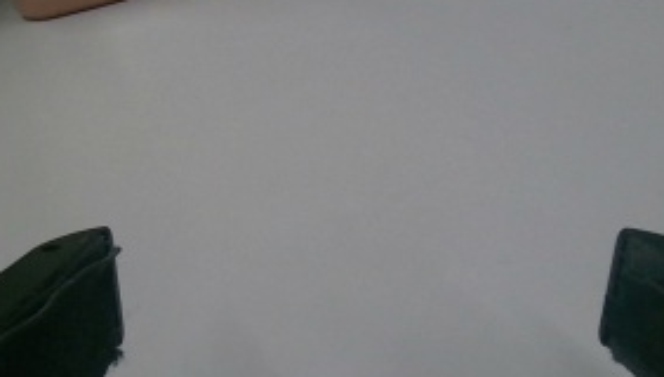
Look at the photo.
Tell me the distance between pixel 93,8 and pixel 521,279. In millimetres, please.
Best guess: 420 millimetres.
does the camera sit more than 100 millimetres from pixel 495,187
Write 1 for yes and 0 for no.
1
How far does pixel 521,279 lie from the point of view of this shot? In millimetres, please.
177 millimetres, roughly.
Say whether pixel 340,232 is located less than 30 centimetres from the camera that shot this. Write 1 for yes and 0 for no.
1
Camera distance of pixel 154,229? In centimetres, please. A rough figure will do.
It's 21 centimetres away.
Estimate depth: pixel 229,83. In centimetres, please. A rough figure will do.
31 centimetres, roughly.
